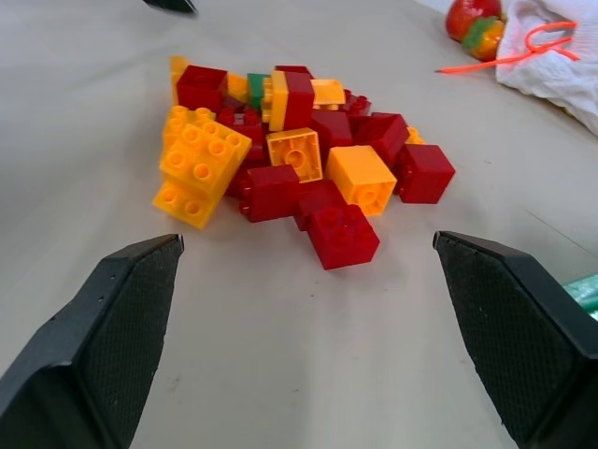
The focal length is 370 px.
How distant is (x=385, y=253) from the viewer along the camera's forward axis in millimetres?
225

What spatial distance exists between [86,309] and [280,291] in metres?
0.14

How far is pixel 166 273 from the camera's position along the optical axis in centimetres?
9.0

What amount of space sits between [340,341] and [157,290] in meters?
0.12

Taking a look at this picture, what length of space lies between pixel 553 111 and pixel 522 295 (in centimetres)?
45.0

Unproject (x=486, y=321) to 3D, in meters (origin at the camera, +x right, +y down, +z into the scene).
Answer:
(0.040, 0.021, 0.078)

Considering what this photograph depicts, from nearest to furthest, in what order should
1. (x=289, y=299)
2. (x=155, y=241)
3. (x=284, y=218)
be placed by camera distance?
(x=155, y=241) → (x=289, y=299) → (x=284, y=218)

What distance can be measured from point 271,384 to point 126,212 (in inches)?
5.15

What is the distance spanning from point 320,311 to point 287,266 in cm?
3.2

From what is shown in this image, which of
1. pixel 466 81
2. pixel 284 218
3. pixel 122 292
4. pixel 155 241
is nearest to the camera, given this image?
pixel 122 292

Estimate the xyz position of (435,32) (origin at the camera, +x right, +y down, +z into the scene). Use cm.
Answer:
(21.0, -28.4, 54.9)

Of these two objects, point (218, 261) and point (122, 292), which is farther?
point (218, 261)

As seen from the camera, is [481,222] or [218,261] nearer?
[218,261]

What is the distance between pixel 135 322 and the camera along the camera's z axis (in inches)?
2.78

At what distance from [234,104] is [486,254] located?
23.5cm

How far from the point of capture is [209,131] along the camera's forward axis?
212 millimetres

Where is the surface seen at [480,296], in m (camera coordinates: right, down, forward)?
(0.040, 0.016, 0.080)

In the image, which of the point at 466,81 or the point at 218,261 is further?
the point at 466,81

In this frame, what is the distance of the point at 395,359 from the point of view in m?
0.18

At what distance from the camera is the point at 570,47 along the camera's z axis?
41.4cm

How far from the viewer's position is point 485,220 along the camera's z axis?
0.856ft

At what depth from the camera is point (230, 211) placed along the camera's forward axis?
231 millimetres

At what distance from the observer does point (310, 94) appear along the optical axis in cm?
23.6
